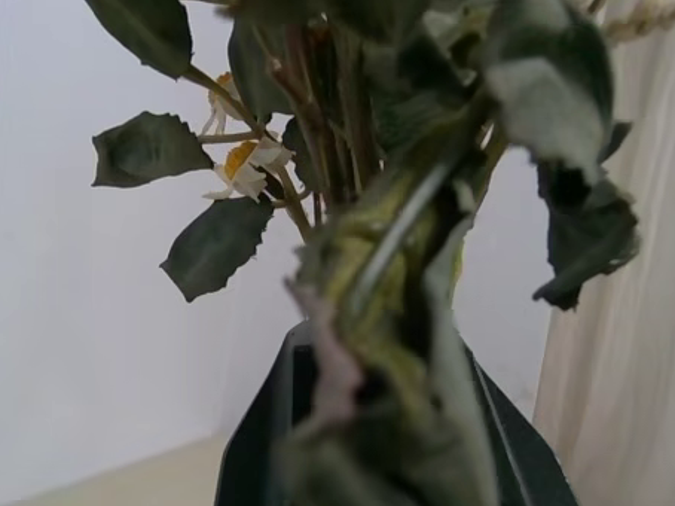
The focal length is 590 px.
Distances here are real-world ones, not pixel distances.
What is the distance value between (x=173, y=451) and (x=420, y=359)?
0.794 metres

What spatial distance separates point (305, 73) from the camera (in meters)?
0.095

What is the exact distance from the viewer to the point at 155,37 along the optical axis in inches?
4.19

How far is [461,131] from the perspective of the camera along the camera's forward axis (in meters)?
0.083

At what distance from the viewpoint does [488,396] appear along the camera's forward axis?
3.19 inches

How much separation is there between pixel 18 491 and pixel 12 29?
1.484 feet

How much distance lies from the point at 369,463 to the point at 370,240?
2.9 cm

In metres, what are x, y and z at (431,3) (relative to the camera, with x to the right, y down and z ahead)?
(0.013, -0.035, 0.084)

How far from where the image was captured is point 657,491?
1151 mm

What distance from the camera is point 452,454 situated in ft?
0.226

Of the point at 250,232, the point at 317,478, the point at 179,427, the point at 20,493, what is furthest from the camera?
the point at 179,427

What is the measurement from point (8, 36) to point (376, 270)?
1.839 ft

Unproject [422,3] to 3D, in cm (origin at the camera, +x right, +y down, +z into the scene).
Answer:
(1.1, -3.3, 7.8)

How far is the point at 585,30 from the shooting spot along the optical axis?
77 mm

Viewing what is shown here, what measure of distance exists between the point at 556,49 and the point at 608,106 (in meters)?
0.010

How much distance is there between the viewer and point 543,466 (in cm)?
7.1

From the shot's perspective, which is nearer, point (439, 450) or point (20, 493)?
point (439, 450)

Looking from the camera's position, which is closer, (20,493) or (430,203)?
(430,203)

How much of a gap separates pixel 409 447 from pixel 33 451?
0.628 metres

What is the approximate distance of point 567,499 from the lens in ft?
0.222

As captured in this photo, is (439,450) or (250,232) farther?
(250,232)

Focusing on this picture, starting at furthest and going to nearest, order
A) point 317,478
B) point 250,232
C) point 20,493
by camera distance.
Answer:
point 20,493 > point 250,232 > point 317,478

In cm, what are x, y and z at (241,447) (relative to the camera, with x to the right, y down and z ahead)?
(-1.3, 2.6, 7.6)
